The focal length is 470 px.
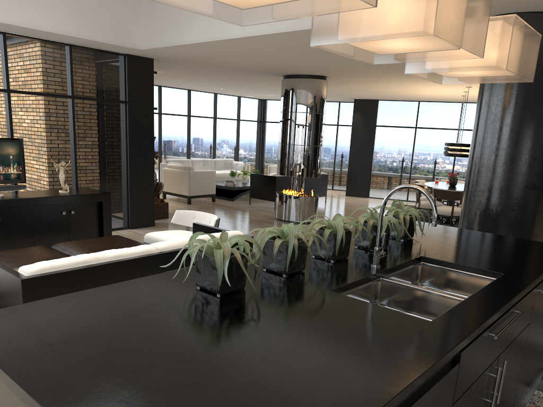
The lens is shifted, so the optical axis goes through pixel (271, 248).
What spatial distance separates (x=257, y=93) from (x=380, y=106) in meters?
3.44

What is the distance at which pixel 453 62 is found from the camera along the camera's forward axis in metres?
2.48

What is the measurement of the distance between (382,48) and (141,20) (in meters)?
5.56

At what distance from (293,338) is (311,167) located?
7647 mm

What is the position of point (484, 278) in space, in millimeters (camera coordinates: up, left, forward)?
(-151, -1071, 2349)

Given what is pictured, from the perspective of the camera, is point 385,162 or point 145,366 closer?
point 145,366

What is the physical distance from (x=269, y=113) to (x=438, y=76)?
1285 cm

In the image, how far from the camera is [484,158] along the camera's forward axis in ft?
13.6

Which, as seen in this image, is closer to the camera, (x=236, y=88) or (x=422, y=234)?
(x=422, y=234)

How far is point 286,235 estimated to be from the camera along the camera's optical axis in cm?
210

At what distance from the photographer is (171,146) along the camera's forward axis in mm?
12970

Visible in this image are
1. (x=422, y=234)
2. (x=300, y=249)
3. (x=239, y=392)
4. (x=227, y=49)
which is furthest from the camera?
(x=227, y=49)

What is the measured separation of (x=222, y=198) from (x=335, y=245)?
960cm

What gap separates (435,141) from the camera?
12.8m

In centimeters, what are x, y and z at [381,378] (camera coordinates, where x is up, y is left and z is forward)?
(-34, -29, 122)

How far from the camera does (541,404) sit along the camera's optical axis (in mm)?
2737

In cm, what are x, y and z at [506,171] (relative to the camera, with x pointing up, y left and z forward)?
(67, -205, 408)

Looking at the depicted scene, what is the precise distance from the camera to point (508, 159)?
4.06 m

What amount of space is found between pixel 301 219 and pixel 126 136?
11.6ft

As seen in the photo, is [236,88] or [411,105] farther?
[411,105]

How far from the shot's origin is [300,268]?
6.96 ft

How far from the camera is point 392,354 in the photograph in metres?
1.36

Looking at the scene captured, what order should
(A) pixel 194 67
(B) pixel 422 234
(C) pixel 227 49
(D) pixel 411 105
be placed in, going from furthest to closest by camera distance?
(D) pixel 411 105 → (A) pixel 194 67 → (C) pixel 227 49 → (B) pixel 422 234
